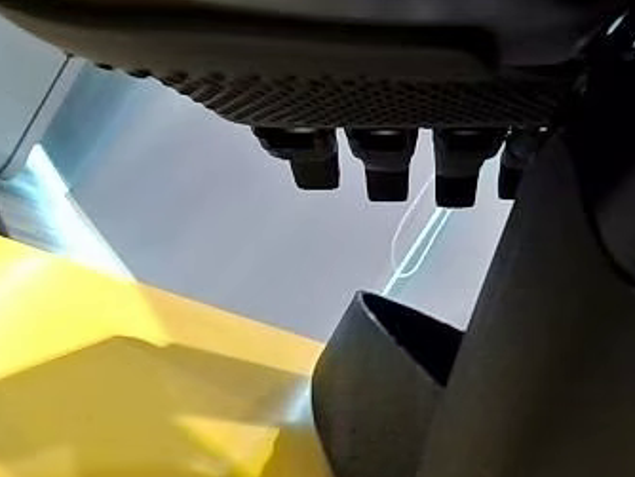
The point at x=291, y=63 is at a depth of 6.4 cm.
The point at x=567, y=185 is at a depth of 5.5 cm.
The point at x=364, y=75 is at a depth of 6.5 cm.
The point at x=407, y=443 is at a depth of 15.7 cm.
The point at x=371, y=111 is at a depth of 8.2 cm.
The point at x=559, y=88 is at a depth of 6.5 cm.
